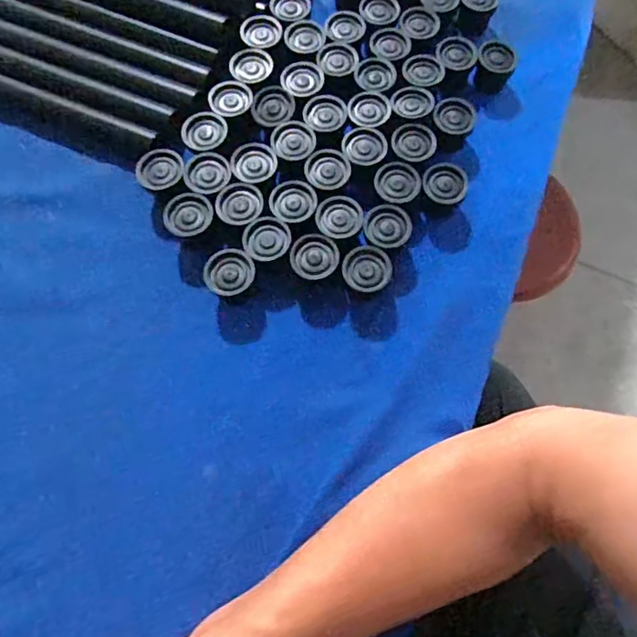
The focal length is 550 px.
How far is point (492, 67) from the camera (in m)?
0.47
